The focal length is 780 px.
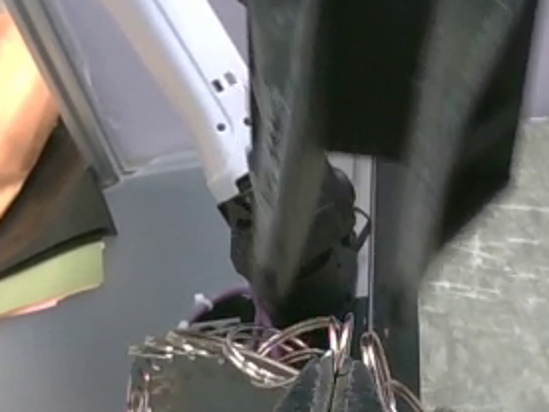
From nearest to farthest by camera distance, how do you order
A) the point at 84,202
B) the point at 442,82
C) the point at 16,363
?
the point at 442,82 < the point at 16,363 < the point at 84,202

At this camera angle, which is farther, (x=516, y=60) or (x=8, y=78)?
(x=8, y=78)

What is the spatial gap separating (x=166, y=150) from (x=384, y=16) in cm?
70.1

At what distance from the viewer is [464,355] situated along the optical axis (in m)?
0.561

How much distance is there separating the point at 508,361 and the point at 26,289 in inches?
18.05

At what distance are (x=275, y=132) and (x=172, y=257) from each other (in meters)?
0.586

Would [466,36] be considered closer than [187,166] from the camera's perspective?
Yes

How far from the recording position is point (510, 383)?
1.734ft

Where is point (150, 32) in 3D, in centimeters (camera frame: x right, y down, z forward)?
(-7.7, -10.8, 51.7)

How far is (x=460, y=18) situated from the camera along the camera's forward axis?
6.77 inches

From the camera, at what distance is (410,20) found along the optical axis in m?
0.206

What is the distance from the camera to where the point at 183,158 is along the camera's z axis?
0.885 m

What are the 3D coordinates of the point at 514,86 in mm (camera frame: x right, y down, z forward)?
(62, -31, 201)

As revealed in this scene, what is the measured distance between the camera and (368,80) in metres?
0.217

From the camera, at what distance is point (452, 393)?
1.760 ft

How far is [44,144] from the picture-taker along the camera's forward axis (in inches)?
38.08

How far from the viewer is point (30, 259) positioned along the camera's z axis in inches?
31.42

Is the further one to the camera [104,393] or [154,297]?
[154,297]

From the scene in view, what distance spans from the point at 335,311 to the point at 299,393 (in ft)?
1.583

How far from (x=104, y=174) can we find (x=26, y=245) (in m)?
0.125

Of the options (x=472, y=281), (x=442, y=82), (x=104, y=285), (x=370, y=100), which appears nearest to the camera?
(x=442, y=82)

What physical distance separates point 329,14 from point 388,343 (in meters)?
0.440

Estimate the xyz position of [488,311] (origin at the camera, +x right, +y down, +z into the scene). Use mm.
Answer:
(166, 82, 590)
